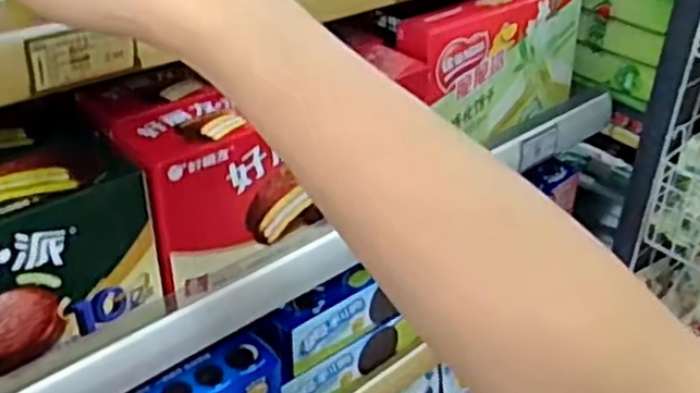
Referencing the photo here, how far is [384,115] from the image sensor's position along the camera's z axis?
0.265m

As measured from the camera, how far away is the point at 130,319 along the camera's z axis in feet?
1.640

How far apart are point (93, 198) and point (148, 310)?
9.6 cm

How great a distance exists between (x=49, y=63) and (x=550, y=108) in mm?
501

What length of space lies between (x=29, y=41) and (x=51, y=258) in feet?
0.391

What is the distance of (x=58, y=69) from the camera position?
1.421ft

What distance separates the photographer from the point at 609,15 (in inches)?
31.34

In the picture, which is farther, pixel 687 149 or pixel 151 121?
pixel 687 149

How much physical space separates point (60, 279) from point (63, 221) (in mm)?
37

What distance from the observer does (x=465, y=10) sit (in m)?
0.637

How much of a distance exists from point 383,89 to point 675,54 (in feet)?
1.803

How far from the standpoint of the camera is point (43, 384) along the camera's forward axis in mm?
467

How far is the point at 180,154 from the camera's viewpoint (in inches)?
18.55

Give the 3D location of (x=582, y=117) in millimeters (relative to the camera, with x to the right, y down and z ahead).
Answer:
(247, -84, 783)

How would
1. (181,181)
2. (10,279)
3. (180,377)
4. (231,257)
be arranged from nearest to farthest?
(10,279) → (181,181) → (231,257) → (180,377)

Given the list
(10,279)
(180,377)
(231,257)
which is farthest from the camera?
(180,377)

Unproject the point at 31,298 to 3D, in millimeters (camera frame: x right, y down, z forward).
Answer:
(-179, 58, 446)

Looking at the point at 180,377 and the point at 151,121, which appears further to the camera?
the point at 180,377

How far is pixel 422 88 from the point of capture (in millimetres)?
601

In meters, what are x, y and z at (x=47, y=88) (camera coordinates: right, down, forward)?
(-0.166, -0.060, 0.436)

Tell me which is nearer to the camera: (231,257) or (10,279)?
(10,279)

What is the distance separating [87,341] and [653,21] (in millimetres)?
607

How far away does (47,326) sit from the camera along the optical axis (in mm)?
459
